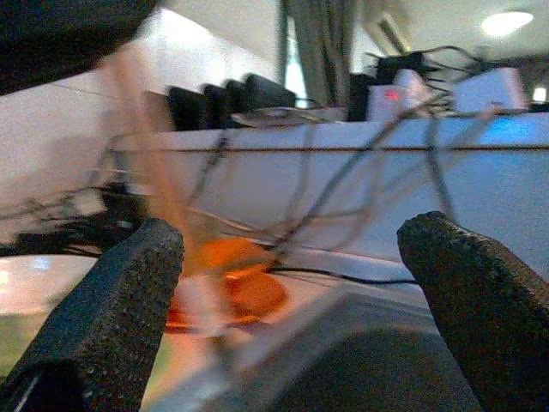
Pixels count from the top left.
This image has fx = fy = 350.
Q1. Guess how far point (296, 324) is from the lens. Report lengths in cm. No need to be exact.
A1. 36 cm.

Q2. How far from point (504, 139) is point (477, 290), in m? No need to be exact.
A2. 0.38 m.

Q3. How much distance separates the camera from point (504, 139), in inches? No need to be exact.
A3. 15 in.

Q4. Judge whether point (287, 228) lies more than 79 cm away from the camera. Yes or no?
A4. No.

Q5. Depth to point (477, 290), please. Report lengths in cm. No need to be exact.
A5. 7 cm.

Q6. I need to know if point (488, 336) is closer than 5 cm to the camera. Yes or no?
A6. No.

